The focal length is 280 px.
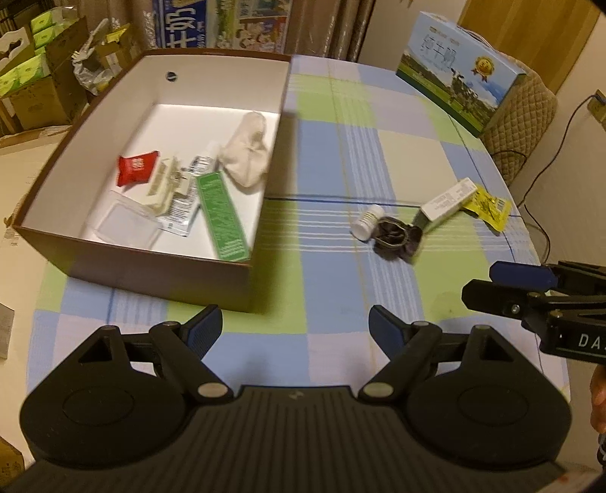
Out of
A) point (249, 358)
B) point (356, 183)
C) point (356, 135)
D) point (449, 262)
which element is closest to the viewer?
point (249, 358)

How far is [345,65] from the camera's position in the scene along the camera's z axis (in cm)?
59.9

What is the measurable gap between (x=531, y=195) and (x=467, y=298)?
3.265 feet

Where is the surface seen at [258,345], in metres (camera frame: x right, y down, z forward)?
(-0.038, 0.105, 0.268)

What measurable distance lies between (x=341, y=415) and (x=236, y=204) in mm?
320

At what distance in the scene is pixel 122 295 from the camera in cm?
26.5

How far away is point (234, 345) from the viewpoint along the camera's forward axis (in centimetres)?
26.4

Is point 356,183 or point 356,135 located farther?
point 356,135

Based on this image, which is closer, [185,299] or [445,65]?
[185,299]

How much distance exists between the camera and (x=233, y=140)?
336 millimetres

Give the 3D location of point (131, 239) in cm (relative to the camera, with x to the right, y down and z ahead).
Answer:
(-19.9, -0.1, 30.0)

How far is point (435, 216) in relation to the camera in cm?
34.3

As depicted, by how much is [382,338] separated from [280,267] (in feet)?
0.67

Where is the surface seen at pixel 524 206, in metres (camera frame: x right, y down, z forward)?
(0.849, -0.128, 0.791)

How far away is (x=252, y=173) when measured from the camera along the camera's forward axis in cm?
33.8

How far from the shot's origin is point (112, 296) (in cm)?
26.3

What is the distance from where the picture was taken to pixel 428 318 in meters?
0.31

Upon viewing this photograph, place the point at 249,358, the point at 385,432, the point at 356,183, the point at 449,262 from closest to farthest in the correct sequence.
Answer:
the point at 385,432, the point at 249,358, the point at 449,262, the point at 356,183

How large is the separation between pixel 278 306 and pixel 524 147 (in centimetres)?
102.5

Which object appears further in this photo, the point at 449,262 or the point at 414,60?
the point at 414,60

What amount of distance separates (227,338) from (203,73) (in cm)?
39.2

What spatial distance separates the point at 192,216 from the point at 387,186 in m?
0.28

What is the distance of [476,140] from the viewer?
53.4 cm
